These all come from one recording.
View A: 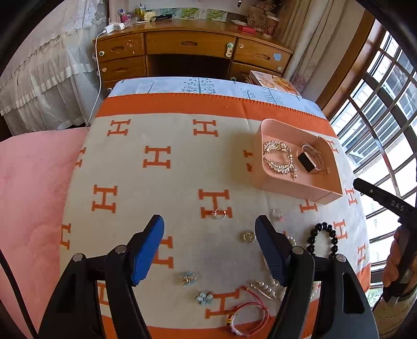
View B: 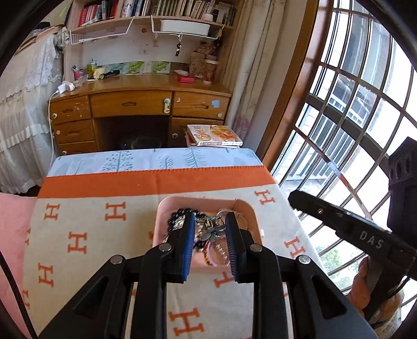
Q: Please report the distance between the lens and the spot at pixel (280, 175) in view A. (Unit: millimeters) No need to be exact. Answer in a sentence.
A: I'd say 267 mm.
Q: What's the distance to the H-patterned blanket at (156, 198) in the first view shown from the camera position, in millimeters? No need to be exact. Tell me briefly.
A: Depth: 224 mm.
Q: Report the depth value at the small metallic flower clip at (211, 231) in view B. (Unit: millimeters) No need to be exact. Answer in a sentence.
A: The depth is 271 mm.
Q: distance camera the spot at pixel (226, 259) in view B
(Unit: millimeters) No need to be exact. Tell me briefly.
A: About 253 mm from the camera.
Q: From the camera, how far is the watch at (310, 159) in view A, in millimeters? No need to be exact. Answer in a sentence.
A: The depth is 266 mm.
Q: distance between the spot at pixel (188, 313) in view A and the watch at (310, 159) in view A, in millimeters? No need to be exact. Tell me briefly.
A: ~333 mm
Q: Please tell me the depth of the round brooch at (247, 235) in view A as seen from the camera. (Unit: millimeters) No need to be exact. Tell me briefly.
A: 212 mm, roughly.
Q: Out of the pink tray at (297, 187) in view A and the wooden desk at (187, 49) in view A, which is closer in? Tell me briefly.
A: Going with the pink tray.
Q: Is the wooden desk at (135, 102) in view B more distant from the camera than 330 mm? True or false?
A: true
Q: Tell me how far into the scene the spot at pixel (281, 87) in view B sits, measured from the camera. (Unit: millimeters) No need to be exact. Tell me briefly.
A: Around 664 mm.
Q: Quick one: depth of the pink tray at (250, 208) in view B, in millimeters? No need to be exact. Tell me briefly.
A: 295 mm.
